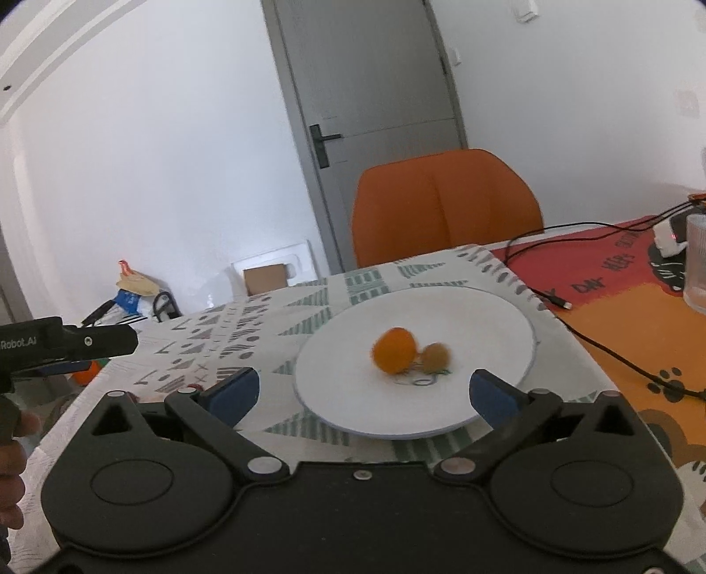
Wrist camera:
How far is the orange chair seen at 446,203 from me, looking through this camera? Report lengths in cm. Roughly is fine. about 79 cm
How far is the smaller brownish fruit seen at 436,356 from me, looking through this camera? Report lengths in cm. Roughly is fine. about 28 cm
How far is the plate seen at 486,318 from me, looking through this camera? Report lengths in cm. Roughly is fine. about 30 cm
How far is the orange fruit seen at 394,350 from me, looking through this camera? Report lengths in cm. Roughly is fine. about 28 cm
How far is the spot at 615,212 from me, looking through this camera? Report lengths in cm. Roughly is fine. about 70 cm
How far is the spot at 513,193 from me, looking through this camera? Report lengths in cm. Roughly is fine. about 73 cm
